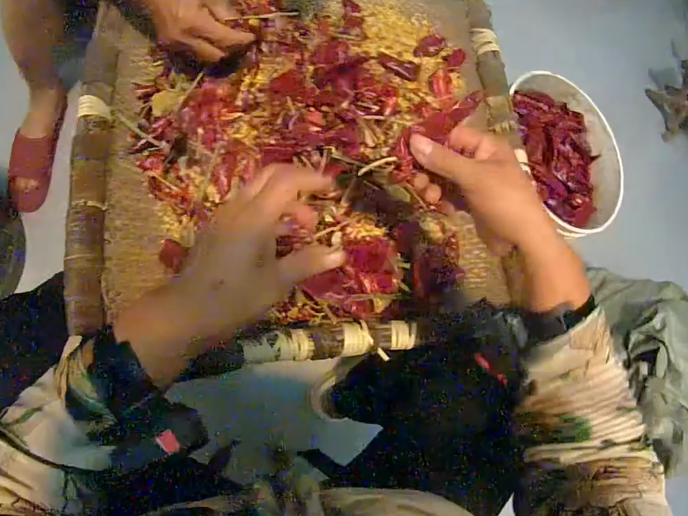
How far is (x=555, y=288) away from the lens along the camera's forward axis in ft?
0.958

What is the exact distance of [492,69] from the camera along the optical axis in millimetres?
585

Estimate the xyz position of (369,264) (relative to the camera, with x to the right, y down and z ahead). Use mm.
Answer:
(30, 8, 490)

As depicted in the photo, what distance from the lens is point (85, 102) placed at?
37.8 cm

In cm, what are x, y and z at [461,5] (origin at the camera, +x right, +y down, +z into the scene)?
(18.2, -44.6, 63.0)

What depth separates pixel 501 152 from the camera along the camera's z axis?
12.39 inches

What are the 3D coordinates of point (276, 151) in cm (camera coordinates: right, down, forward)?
(-8.0, -12.2, 47.8)

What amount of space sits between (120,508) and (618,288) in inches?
42.06

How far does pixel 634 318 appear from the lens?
2.679 ft

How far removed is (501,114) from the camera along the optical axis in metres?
0.563

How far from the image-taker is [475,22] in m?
0.621

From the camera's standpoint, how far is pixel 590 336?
284 millimetres

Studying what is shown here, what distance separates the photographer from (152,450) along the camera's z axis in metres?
0.240
